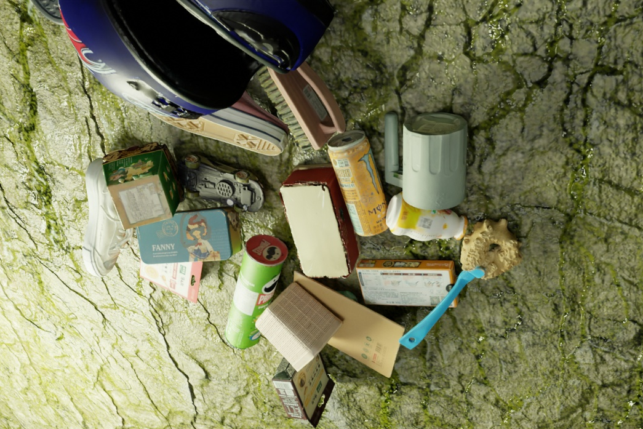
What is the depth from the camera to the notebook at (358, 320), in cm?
96.6
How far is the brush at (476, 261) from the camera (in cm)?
82.4
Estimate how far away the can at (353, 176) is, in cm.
80.1
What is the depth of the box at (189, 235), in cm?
94.8
